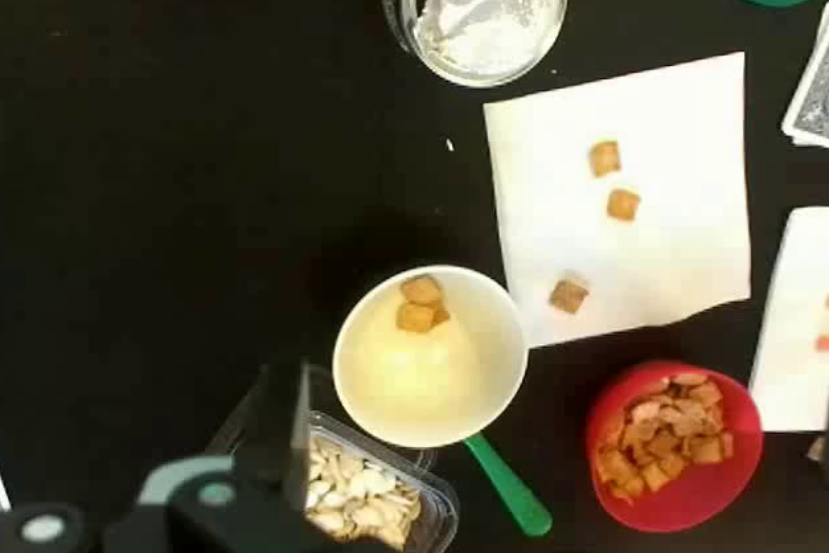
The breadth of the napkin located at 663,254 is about 164 millimetres.
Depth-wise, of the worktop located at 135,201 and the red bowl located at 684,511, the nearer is the worktop.
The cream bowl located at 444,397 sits 608 millimetres from the camera.
